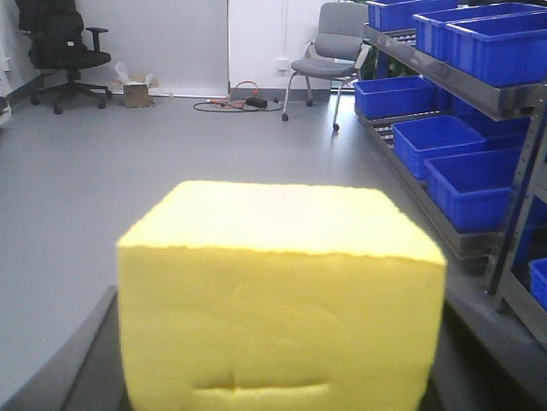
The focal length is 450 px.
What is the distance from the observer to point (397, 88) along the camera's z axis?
120.61 inches

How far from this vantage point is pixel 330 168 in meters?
2.72

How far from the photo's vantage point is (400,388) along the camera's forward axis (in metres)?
0.08

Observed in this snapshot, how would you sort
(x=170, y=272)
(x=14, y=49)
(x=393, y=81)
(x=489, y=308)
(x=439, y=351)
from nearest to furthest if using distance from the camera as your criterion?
(x=170, y=272)
(x=439, y=351)
(x=489, y=308)
(x=393, y=81)
(x=14, y=49)

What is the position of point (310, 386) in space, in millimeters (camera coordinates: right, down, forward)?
(6, 30, 78)

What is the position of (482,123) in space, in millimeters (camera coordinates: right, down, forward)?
(1086, -426, 2382)

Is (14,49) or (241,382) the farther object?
(14,49)

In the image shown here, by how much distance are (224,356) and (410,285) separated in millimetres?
32

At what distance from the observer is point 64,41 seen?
11.293 ft

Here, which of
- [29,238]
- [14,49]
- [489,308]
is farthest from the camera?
[14,49]

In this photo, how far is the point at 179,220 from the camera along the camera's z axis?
0.263 ft

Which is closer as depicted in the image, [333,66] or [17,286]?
[17,286]

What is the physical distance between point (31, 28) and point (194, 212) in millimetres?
4019

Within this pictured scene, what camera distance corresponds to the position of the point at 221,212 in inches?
3.32

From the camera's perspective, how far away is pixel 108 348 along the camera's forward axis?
8.9cm

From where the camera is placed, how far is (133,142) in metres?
3.01

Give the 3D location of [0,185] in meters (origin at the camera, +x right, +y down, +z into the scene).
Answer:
(-1.418, -0.104, 2.386)

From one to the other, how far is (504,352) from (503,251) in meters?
1.73

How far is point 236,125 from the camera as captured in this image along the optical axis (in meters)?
3.38

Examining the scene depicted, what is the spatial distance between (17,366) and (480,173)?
1.87 meters

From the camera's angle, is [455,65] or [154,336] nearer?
[154,336]

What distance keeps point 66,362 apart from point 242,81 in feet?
13.26
